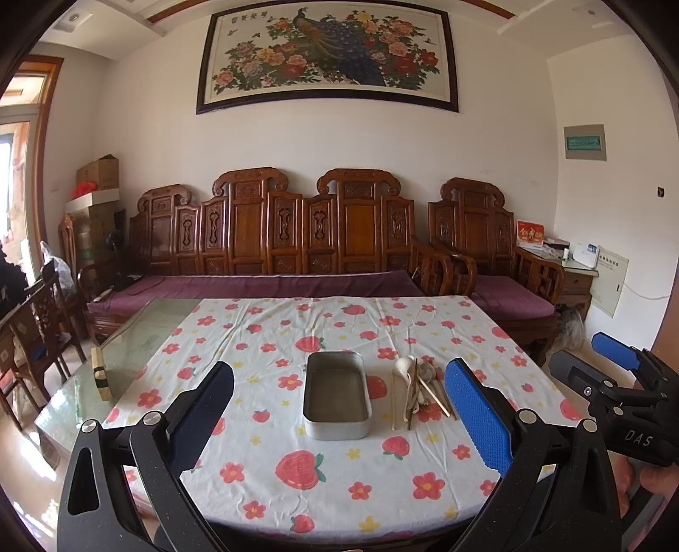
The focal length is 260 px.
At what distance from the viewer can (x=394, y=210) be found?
5.068 feet

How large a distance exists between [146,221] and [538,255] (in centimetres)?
279.4

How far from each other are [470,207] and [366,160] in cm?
75.6

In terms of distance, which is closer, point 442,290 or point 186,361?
point 186,361

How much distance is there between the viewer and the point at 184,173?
147.1 centimetres

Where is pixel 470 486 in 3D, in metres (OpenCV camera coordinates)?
(0.214, 0.321, 0.293)

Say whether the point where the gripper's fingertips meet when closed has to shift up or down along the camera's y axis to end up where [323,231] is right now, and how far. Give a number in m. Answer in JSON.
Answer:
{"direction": "up", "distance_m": 0.386}

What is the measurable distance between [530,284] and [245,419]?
1.716 metres

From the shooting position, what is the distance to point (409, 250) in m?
1.574

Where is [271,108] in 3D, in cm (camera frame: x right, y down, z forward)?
(-43.4, -116.6, 135.4)

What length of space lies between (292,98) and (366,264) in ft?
3.907

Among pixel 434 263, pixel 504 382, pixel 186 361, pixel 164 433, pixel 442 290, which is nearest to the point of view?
pixel 164 433

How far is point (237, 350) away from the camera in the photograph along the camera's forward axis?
659mm

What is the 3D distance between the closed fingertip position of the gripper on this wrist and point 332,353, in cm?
46.9

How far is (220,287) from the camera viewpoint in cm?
135.9

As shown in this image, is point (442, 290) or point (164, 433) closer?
point (164, 433)

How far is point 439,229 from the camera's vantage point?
1.572 m

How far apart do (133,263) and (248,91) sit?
1.492 metres

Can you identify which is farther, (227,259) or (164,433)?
(227,259)

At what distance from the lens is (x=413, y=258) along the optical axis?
5.055 feet

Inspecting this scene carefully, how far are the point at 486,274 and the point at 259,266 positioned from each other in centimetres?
150.7

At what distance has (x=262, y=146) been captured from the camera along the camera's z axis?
57.00 inches

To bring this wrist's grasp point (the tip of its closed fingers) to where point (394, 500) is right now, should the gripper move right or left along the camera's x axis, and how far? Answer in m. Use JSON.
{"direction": "right", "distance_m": 0.085}

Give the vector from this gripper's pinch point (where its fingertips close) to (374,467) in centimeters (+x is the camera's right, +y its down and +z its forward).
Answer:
(5.8, 26.0, 22.7)

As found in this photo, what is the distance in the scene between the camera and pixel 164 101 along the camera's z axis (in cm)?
123.9

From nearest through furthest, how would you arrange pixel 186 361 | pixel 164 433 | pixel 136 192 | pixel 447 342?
pixel 164 433 < pixel 186 361 < pixel 447 342 < pixel 136 192

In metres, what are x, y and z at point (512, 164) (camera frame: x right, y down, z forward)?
(1.282, -0.920, 1.462)
